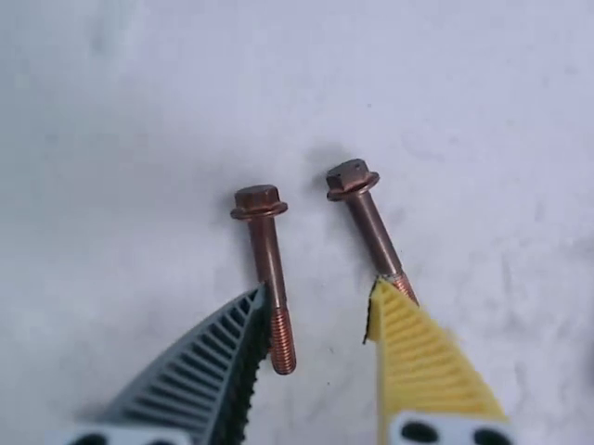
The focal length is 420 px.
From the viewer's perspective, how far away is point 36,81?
0.15 metres

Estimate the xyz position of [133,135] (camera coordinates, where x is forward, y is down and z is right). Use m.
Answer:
(0.156, -0.033, -0.061)

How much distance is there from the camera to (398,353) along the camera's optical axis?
0.10 meters

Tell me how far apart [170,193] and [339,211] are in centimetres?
6.6

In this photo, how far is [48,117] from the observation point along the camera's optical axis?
15.2cm

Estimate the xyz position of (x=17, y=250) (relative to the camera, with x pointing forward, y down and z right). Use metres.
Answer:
(0.155, 0.010, -0.103)

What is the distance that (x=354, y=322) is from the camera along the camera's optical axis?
0.574 ft

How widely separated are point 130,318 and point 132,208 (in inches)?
1.69

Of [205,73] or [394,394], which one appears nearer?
[394,394]

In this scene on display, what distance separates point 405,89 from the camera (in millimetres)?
169

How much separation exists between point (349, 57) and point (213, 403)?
0.13 meters

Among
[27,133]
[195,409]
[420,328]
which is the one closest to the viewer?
[195,409]

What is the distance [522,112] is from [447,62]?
39mm

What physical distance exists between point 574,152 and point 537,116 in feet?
0.08

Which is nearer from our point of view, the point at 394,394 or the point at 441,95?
the point at 394,394

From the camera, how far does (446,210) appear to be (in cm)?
17.5

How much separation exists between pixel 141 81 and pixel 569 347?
0.21 metres

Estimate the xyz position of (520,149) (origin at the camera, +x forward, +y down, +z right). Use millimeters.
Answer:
(177, -31, 93)

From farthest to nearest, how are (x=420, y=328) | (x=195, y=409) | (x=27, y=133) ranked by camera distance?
(x=27, y=133) → (x=420, y=328) → (x=195, y=409)

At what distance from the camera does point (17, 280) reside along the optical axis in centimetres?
15.6

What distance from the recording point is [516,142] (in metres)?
0.18

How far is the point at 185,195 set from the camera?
161 millimetres
